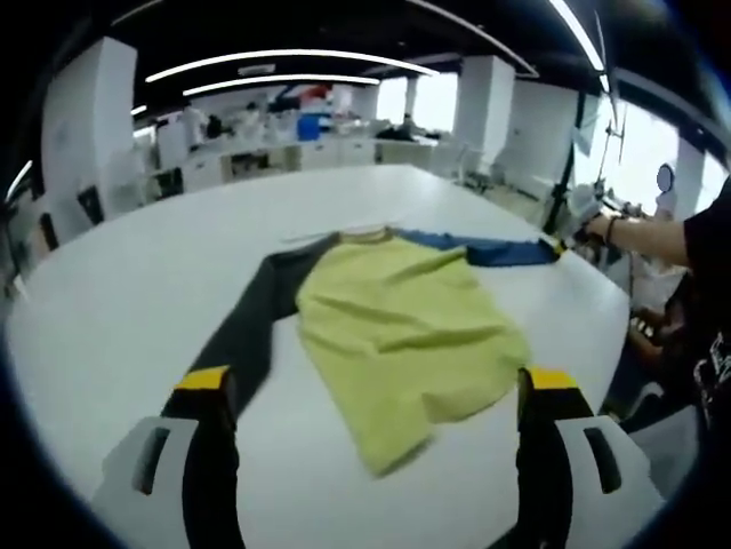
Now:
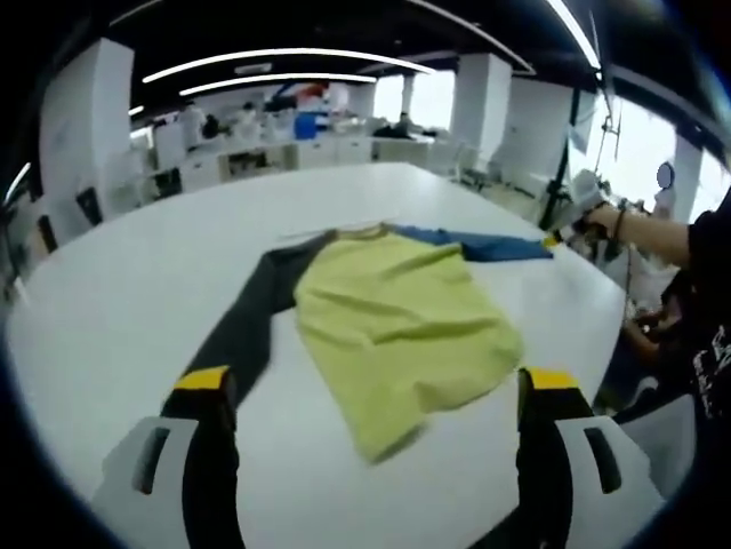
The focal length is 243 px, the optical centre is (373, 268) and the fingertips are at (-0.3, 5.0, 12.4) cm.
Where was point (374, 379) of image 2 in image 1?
[380, 389]
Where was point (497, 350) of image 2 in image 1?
[504, 358]
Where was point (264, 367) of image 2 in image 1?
[266, 376]
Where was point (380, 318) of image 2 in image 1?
[386, 326]
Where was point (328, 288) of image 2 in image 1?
[331, 294]
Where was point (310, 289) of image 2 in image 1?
[312, 295]
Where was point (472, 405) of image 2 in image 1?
[479, 415]
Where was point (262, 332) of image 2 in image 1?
[263, 339]
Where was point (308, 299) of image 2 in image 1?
[312, 305]
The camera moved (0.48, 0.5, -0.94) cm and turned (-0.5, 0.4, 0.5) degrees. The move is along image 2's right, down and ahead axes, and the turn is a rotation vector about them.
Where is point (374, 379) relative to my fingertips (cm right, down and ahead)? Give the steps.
Same point in image 1: (380, 389)
Lens distortion: small
Without the rotation = (380, 389) rotated by (0.5, -0.4, -0.5) degrees = (379, 386)
Disparity in y = 386 − 379 = 7 px, too small to triangulate
Depth by eye ≈ 24.5 cm
Right of the camera ≈ 0.0 cm
Down from the camera ≈ 12.0 cm
From the fingertips = (right, down, depth) − fingertips = (0.0, 12.0, 24.5) − (-0.3, 5.0, 12.4) = (0.3, 7.0, 12.1) cm
If I closed now, would that point be between the fingertips? no
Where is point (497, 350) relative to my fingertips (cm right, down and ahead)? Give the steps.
Same point in image 1: (504, 358)
Lens distortion: too large to triangulate
Depth by eye ≈ 27.3 cm
Right of the camera ≈ 16.0 cm
Down from the camera ≈ 10.6 cm
From the fingertips = (right, down, depth) − fingertips = (16.0, 10.6, 27.3) − (-0.3, 5.0, 12.4) = (16.3, 5.6, 14.9) cm
If I closed now, would that point be between the fingertips? no
